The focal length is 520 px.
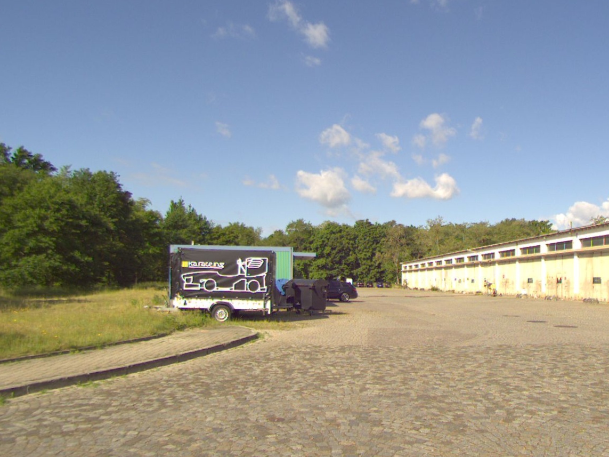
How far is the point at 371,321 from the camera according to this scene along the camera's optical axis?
17.4 m

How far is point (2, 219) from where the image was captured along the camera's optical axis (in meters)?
46.7

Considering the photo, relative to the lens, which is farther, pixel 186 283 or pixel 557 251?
pixel 557 251

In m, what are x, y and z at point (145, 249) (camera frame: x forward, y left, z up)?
(76.27, 21.80, -2.95)

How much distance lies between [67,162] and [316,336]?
56897 mm

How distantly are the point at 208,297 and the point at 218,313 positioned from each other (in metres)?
0.66

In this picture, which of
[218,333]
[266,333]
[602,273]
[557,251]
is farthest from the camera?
[557,251]

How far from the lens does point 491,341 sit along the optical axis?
466 inches

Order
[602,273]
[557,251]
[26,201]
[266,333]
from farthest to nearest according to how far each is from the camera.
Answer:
[26,201]
[557,251]
[602,273]
[266,333]

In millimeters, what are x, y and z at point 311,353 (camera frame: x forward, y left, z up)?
(10359, -143, -2394)

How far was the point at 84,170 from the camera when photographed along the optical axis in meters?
61.6

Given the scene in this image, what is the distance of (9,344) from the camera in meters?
9.81

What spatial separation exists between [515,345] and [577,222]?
33.0 m

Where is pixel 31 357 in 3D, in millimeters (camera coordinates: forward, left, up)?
(9457, 4610, -2128)

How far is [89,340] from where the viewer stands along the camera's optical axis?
10799 mm

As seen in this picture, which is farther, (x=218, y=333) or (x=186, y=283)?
(x=186, y=283)

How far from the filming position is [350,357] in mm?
9831

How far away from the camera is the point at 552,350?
10.0 metres

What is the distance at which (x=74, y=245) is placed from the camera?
48.8 metres

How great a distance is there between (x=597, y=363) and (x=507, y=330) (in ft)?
19.7

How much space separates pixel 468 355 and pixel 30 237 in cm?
4345

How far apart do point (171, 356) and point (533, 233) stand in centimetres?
4433

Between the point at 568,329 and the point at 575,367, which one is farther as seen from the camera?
the point at 568,329
